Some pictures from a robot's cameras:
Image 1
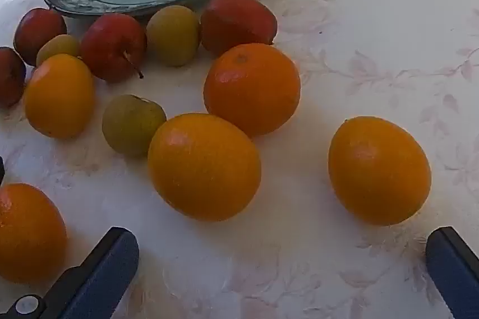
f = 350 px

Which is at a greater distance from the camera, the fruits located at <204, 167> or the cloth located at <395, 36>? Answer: The cloth is the more distant one.
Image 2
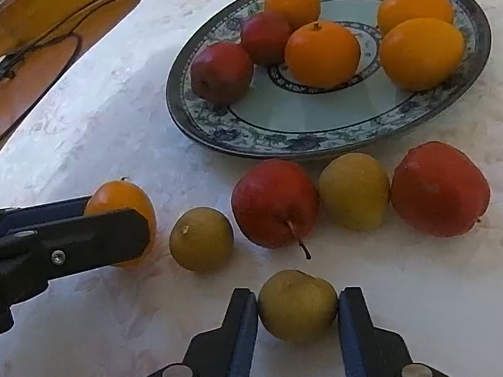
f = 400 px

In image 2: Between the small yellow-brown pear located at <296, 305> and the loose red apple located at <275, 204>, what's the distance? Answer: Approximately 3.6 cm.
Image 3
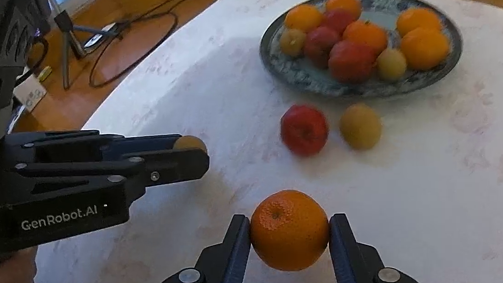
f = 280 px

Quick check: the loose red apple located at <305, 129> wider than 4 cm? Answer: nope
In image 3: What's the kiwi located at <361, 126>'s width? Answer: About 2.8 cm, judging by the image.
